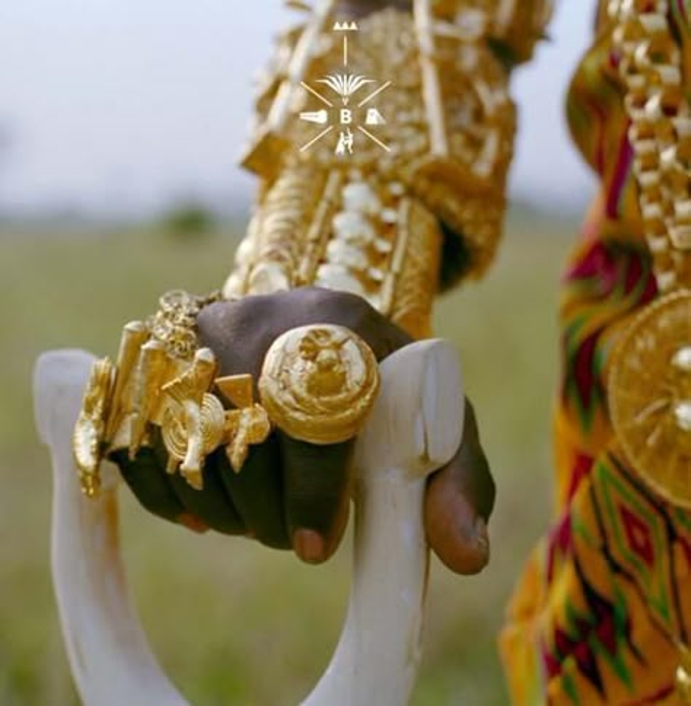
### To grasp the large gold disc ring at (x=319, y=382), what opening width is needed? Roughly is fine.
4 cm

### So how far away from us is the large gold disc ring at (x=319, y=382) in this picture? Roughly is fine.
88 cm

